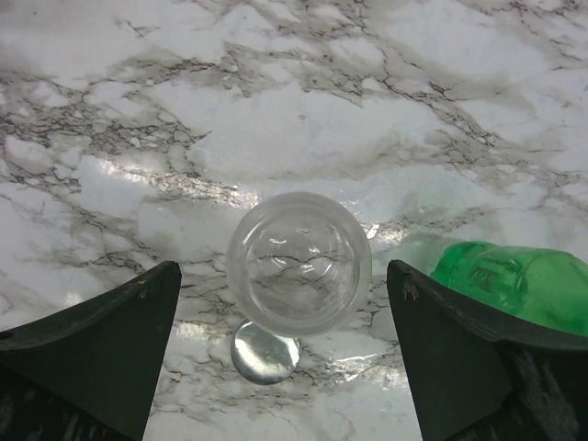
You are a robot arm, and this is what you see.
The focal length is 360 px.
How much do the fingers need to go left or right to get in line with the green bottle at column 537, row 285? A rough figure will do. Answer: right 12 centimetres
